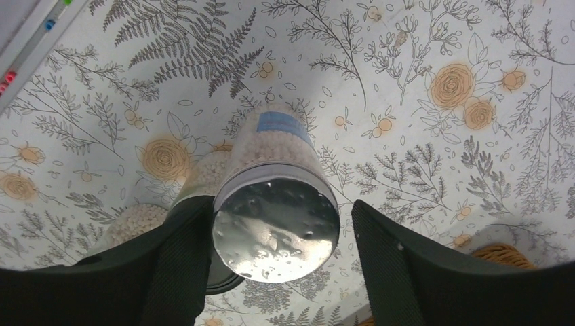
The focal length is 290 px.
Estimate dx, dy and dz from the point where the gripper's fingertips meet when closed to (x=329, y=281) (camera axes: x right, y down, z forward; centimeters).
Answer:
(4.9, 11.4, 18.5)

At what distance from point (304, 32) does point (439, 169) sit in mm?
184

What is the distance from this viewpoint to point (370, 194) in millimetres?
294

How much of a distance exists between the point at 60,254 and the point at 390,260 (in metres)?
0.345

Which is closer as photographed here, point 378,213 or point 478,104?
point 378,213

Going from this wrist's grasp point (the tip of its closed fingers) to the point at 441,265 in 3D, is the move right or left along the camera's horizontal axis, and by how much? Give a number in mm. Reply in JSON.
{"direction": "right", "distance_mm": 38}

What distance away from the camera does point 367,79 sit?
250 mm

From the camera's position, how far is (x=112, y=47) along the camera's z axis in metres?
0.229

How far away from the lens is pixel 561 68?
0.837 feet

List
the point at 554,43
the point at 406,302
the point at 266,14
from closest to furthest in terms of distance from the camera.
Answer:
1. the point at 406,302
2. the point at 266,14
3. the point at 554,43

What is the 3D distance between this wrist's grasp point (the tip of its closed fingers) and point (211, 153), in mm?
136

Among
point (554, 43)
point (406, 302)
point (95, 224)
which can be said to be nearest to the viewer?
point (406, 302)

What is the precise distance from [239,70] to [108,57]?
10.4 centimetres

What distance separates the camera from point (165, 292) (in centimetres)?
8.5

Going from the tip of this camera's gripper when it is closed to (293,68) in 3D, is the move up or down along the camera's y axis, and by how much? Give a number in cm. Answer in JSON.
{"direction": "up", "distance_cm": 10.0}

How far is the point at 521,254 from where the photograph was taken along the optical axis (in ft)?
1.029

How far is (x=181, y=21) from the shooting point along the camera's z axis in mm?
224

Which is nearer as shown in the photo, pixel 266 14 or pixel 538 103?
pixel 266 14

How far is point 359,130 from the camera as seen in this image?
0.874ft

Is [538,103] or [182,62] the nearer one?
[182,62]

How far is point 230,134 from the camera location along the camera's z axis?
0.858ft

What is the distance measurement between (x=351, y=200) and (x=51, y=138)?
28.2 centimetres

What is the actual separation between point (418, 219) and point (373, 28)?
0.196 m

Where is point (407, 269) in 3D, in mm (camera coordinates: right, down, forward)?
(34, 29, 83)

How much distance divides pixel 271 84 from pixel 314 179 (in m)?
0.148

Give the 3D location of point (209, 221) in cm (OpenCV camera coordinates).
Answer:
(-3.6, 2.5, 13.2)

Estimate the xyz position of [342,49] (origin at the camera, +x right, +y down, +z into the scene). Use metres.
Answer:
(0.044, -0.096, 0.239)
